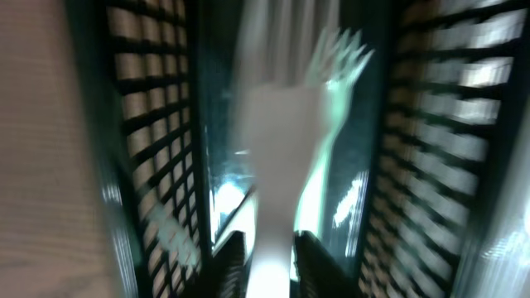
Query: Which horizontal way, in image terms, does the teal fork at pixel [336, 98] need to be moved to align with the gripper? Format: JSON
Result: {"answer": "left"}
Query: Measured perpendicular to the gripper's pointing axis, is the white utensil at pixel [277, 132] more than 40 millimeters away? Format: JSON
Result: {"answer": false}
